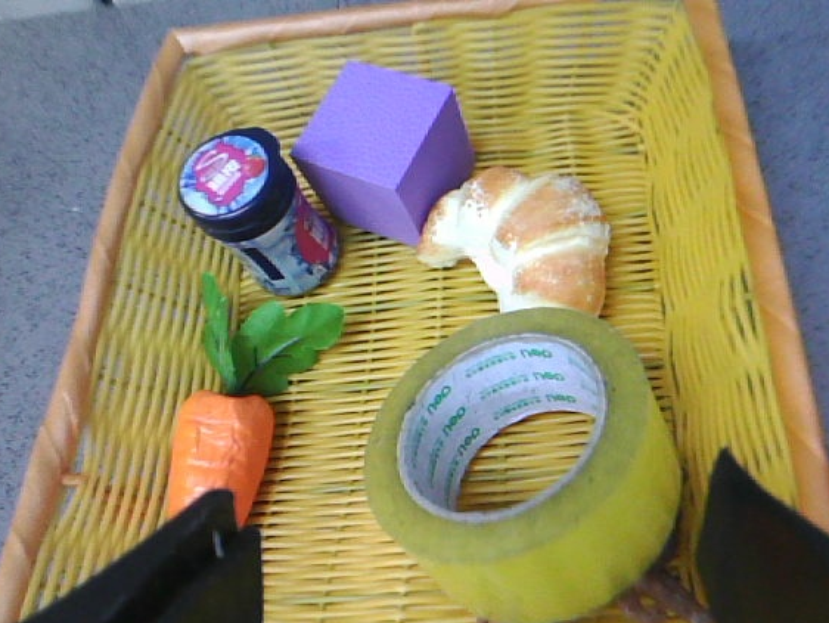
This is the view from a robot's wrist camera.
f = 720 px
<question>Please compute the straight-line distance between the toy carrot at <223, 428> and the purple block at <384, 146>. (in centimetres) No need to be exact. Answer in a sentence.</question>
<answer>The Euclidean distance from the toy carrot at <223, 428> to the purple block at <384, 146> measures 14 cm.</answer>
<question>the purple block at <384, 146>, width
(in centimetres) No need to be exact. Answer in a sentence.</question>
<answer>The true width of the purple block at <384, 146> is 7 cm.</answer>
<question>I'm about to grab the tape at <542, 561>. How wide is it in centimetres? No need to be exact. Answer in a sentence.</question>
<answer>Edge to edge, the tape at <542, 561> spans 12 cm.</answer>
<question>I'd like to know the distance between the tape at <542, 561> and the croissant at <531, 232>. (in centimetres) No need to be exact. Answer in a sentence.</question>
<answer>The 3D distance between the tape at <542, 561> and the croissant at <531, 232> comes to 15 cm.</answer>
